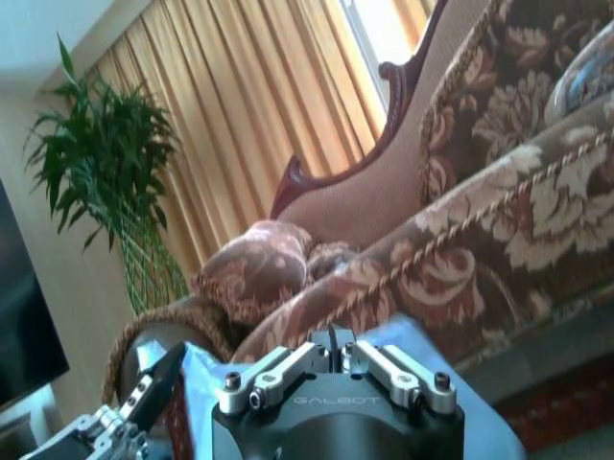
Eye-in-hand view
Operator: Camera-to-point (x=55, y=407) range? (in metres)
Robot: 1.83
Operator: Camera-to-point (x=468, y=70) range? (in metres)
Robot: 1.14
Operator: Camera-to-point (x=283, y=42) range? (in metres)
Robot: 2.17
